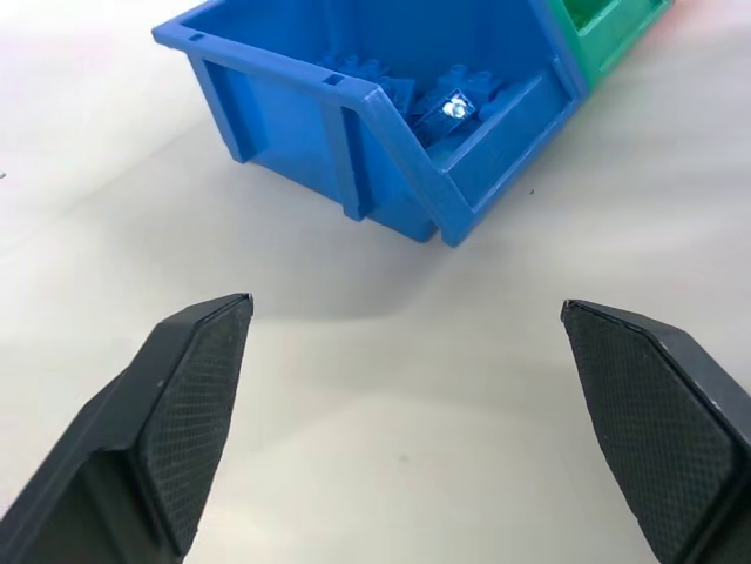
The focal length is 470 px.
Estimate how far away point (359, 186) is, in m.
0.21
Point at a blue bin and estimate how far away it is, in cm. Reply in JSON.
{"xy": [311, 82], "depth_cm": 18.3}
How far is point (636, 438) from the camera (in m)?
0.07
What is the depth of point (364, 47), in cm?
28.9
